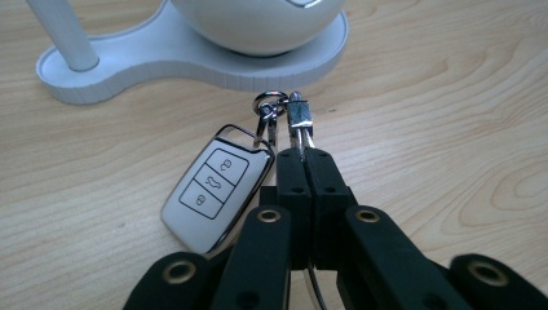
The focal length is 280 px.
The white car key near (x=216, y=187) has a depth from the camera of 144mm.
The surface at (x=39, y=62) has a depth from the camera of 196mm.
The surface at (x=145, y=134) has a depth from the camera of 188mm.
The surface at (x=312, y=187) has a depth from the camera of 85mm.
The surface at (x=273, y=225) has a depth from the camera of 68mm.
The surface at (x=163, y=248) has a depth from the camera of 150mm.
